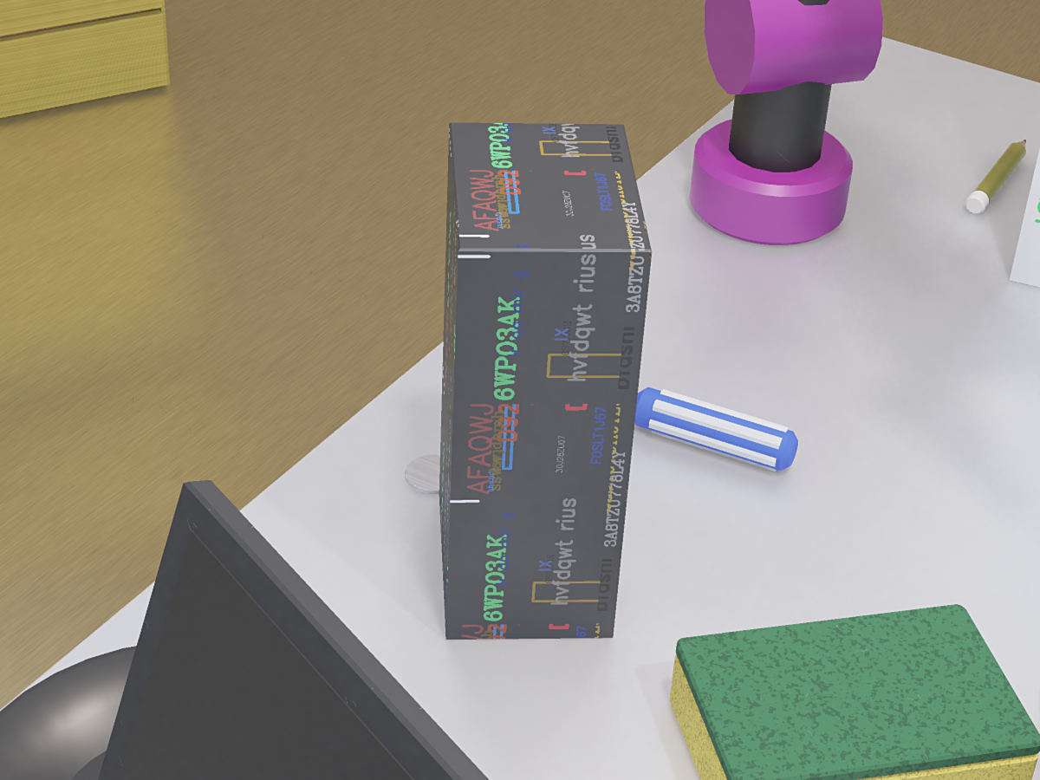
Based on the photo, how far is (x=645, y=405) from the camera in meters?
0.847

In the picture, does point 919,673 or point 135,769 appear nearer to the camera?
point 135,769

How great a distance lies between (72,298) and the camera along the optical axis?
238.6 cm

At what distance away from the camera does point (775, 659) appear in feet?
2.296

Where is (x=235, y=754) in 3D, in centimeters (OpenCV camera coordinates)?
(-6.7, 8.6, 45.8)

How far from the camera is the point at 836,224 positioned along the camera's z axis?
0.998 m

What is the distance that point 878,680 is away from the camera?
0.693 metres

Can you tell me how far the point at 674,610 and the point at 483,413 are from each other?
5.35 inches

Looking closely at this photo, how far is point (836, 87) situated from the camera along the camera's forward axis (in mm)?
1134

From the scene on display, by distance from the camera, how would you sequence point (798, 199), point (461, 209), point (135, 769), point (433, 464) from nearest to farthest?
point (135, 769), point (461, 209), point (433, 464), point (798, 199)

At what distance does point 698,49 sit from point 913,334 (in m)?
2.152

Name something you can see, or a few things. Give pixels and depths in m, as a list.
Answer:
- screwdriver (716,429): 0.836 m

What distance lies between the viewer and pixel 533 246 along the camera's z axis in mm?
644

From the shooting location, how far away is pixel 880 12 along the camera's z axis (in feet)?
3.074

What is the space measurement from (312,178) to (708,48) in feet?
5.633

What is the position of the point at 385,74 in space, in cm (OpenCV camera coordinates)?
(-20.1, -47.2, 290.6)

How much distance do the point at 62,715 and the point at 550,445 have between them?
0.647 ft

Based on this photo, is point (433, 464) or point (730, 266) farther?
point (730, 266)
